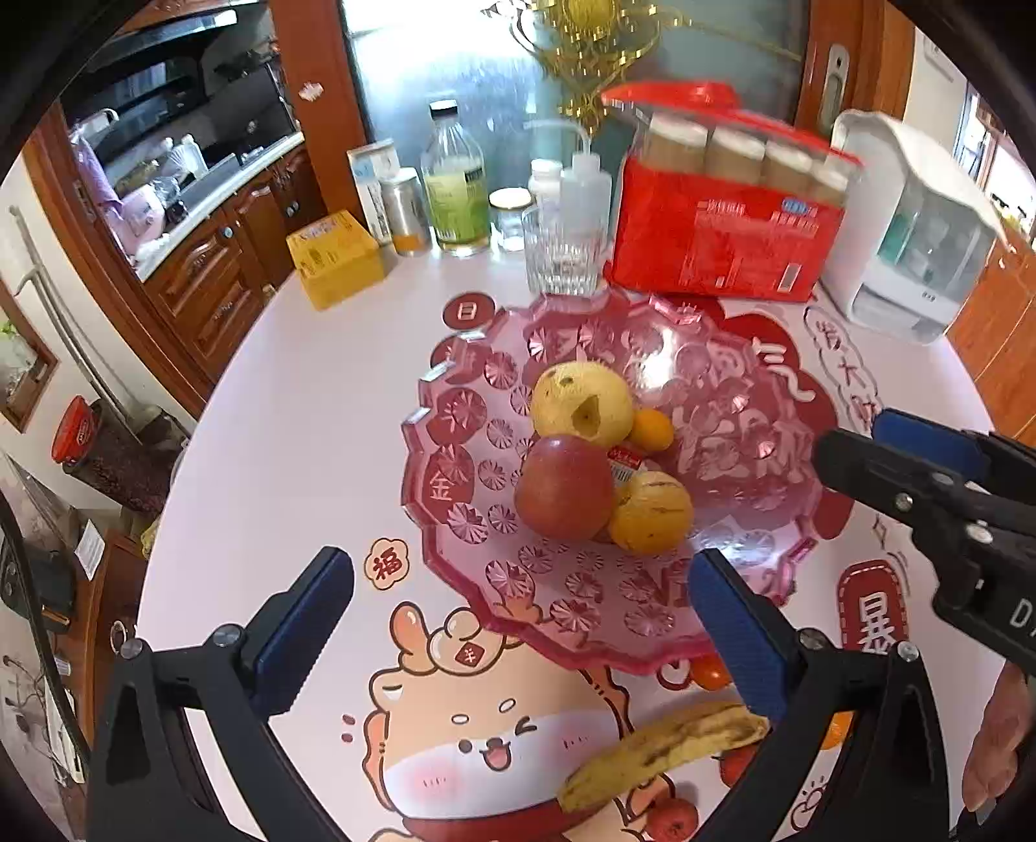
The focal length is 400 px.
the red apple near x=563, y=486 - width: 0.060 m
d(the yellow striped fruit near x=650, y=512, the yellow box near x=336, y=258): 0.439 m
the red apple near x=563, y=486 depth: 0.221 m
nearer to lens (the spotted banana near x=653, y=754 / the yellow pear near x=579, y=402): the spotted banana
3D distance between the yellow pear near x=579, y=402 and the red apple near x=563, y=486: 0.066 m
